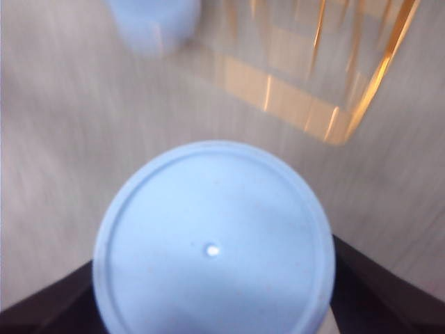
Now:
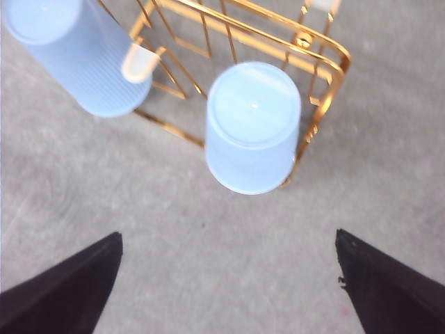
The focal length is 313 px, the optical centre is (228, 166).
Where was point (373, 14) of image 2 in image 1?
out of view
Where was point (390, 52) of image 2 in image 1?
out of view
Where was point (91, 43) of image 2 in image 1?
out of view
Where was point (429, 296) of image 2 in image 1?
on the gripper
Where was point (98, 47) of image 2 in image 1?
out of view
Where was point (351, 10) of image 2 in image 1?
out of view
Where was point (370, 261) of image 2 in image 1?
on the gripper
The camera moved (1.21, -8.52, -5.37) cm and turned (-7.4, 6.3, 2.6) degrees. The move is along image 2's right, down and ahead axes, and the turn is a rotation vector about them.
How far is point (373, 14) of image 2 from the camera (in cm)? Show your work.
Match in image 1: out of view, so can't triangulate
Depth by eye ≈ 33.7 cm
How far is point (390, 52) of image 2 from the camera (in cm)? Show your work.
Match in image 1: out of view, so can't triangulate
Depth by eye ≈ 33.0 cm
